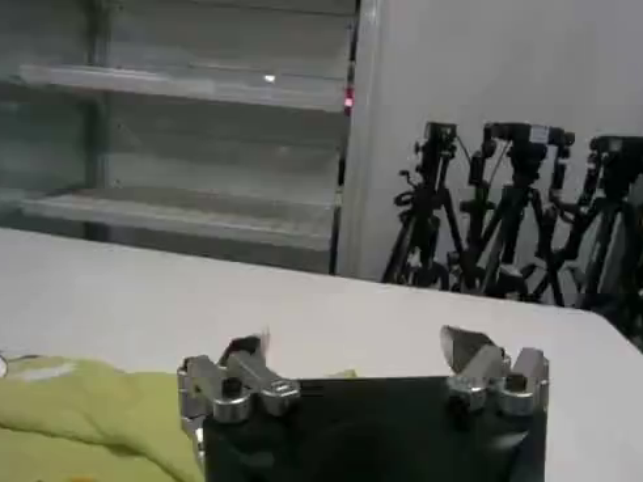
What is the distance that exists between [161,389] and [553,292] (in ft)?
4.709

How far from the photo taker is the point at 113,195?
4.817ft

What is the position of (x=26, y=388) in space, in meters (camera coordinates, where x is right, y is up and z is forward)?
(-0.240, -0.121, 0.365)

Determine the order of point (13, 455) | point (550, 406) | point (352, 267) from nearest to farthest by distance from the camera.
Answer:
point (13, 455)
point (550, 406)
point (352, 267)

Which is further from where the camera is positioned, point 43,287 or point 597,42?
point 597,42

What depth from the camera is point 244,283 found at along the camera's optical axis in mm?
637

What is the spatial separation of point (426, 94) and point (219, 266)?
3.847 feet

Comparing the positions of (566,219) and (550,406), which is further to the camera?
(566,219)

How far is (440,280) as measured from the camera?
1.274 m

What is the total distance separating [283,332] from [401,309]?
175mm

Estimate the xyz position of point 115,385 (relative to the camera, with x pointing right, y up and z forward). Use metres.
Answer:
(-0.173, -0.123, 0.375)

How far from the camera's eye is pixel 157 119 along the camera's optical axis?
1560 mm

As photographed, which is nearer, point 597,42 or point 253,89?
point 253,89

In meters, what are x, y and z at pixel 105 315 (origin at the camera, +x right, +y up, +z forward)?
(-0.246, -0.085, 0.509)

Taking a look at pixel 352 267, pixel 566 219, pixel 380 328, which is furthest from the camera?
pixel 352 267

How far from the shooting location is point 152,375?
15.43 inches

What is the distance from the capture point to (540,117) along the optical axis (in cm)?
154.1

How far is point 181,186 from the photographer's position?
1604 mm

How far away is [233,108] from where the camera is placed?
1.510 meters

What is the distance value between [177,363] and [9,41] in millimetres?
1254

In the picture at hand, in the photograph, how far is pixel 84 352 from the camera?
42.7 cm

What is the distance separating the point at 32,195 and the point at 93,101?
0.407 metres

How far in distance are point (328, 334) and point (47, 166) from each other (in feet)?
4.252
